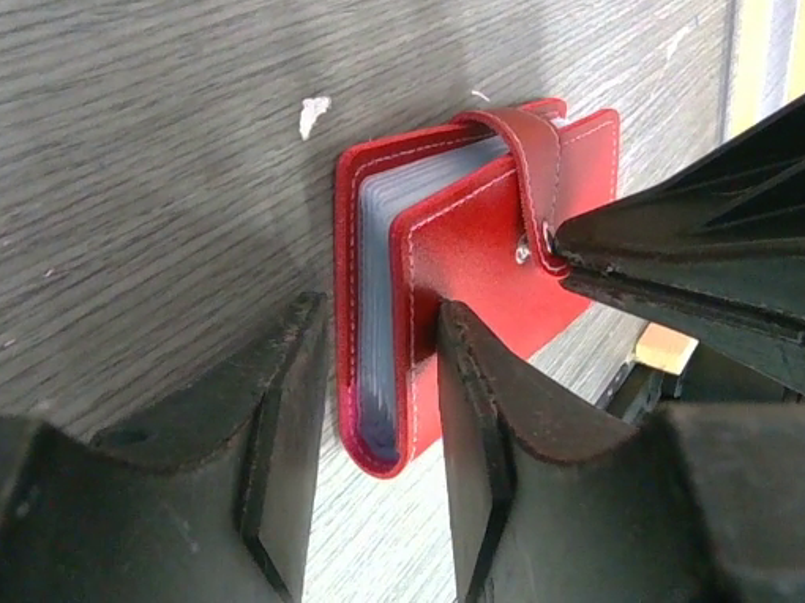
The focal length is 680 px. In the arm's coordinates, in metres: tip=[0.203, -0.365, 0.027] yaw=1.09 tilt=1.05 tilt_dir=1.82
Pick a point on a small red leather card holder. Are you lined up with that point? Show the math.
Small red leather card holder: pixel (438, 239)
Spot straight below the gripper: (378, 310)
Error right in the image ≈ 0.006 m
Error up in the image ≈ 0.017 m
Image right, in the arm's axes = (cos(yaw), sin(yaw)) = (cos(1.09), sin(1.09)) = (0.462, 0.887)
Image up, in the arm's axes = (-sin(yaw), cos(yaw)) = (-0.887, 0.462)
Move = error right · image right + error up · image up = 0.006 · (0.462, 0.887) + 0.017 · (-0.887, 0.462) = (-0.012, 0.013) m
Goal = tip + move = (0.203, -0.365) + (-0.012, 0.013) = (0.191, -0.352) m
Length of the move = √((-0.012)² + 0.013²) = 0.018 m
Lined up (within 0.02 m)? 0.018 < 0.02, so yes
